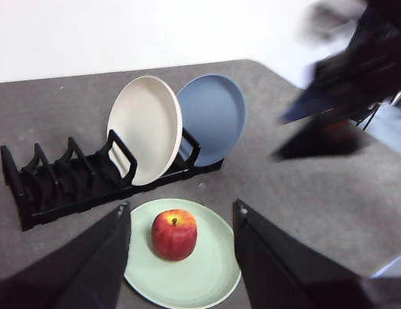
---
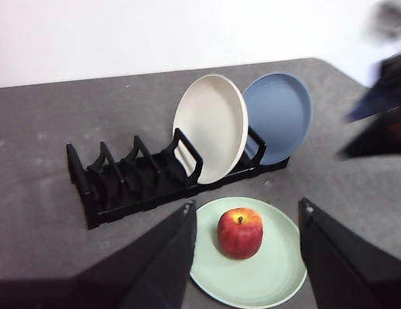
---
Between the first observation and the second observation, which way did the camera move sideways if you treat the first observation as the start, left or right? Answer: left
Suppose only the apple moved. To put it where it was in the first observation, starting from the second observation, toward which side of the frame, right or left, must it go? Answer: left
